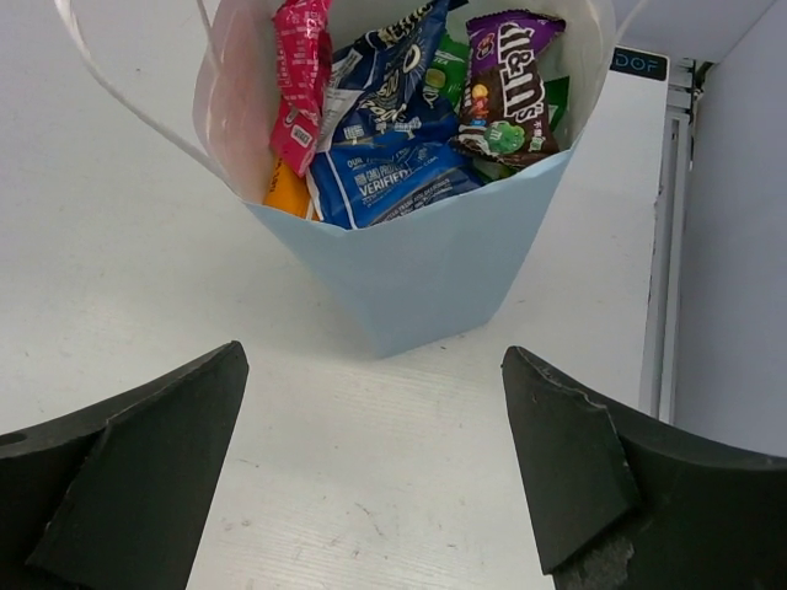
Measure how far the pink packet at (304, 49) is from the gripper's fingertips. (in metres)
0.19 metres

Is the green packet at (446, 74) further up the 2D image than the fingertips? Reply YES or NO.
YES

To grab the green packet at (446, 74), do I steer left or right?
Right

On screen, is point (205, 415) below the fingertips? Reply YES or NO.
YES

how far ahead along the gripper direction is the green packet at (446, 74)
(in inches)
8 inches

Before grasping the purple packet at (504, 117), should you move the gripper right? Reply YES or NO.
YES

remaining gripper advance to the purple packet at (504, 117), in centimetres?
16 centimetres

